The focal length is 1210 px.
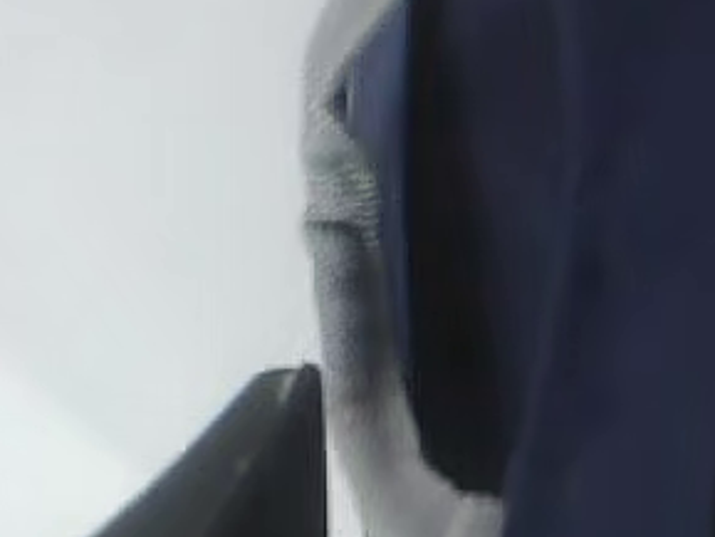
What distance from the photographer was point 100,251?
38.2cm

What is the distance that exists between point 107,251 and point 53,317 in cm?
2.6

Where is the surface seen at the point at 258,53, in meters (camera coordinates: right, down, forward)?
(-0.030, -0.066, 0.372)

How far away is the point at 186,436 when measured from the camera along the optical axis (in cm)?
38.2

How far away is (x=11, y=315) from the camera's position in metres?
0.387

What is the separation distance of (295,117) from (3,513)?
0.146 metres

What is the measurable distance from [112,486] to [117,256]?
68mm

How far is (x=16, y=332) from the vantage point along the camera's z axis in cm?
38.7

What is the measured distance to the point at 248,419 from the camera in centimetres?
10.7

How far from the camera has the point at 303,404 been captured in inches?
4.36

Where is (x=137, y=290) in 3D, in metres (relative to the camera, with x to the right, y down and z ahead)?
(-0.066, 0.006, 0.381)

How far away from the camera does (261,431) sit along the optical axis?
0.104 m

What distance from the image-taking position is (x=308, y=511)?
0.114m
